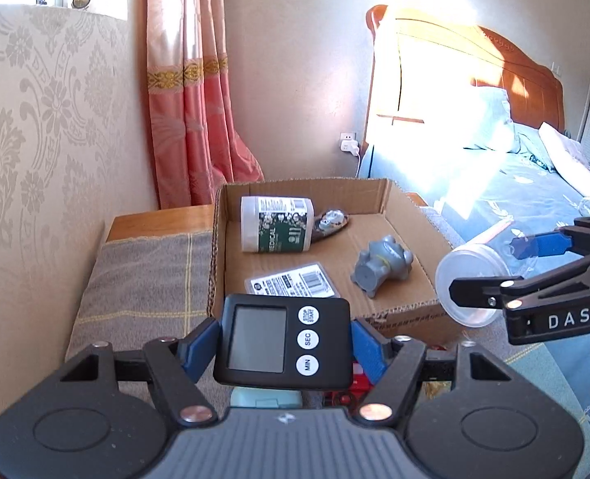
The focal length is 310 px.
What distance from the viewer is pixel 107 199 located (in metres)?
0.464

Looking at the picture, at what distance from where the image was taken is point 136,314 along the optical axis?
0.963 ft

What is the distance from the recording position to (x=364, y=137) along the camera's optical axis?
1.446 metres

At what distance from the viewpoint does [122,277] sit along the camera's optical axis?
1.093 feet

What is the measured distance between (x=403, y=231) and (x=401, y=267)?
107mm

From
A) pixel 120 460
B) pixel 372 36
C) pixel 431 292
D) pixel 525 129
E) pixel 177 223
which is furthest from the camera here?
pixel 525 129

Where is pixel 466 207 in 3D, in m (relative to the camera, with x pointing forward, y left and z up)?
(0.819, -0.520, 0.101)

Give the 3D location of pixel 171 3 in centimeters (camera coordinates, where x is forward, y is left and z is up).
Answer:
(54.4, 30.0, 59.7)

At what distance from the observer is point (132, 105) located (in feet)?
2.002

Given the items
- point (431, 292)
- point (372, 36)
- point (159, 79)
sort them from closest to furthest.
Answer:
point (431, 292), point (159, 79), point (372, 36)

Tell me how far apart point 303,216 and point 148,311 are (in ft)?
0.673

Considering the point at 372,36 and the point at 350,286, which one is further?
the point at 372,36

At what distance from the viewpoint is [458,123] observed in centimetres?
123.5

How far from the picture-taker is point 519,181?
97.5 centimetres

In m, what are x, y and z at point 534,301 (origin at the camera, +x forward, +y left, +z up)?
(0.105, -0.110, -0.027)

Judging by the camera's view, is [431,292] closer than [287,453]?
No

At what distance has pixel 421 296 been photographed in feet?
1.068

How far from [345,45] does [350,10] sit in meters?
0.187

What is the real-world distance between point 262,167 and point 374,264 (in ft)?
4.209

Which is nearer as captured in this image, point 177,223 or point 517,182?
point 177,223

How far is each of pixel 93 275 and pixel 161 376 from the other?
1.169 ft

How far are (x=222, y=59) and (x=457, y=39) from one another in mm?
1216

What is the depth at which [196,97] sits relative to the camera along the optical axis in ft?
2.437
